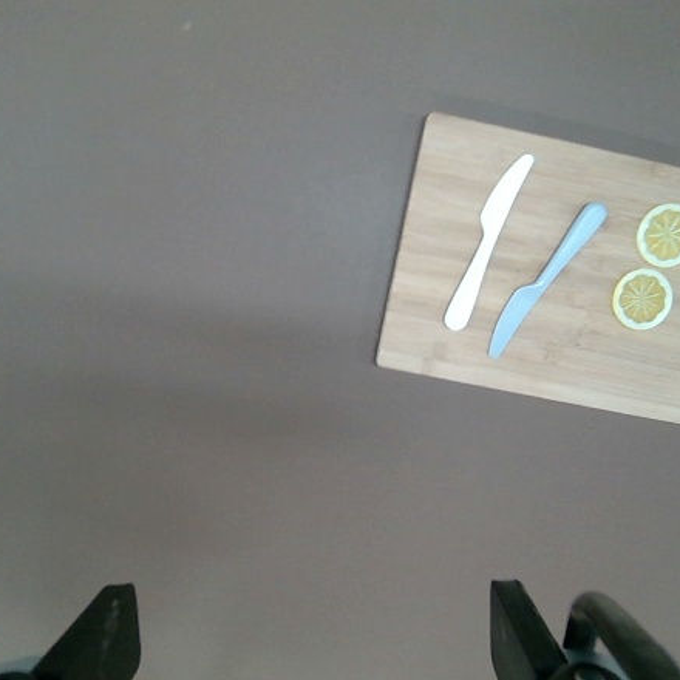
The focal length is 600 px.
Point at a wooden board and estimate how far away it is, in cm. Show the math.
Pixel: (571, 354)
Edge pixels: (542, 395), (597, 149)
Size in pixels = √((597 − 542)² + (395 − 149)²) = 252 px
Actual size ≈ 23.7 cm
Distance from the camera = focal length × actual size / size in pixels = 600 × 23.7 / 252 = 56.4 cm
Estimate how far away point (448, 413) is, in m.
0.603
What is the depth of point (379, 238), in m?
0.571
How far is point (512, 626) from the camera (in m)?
0.125
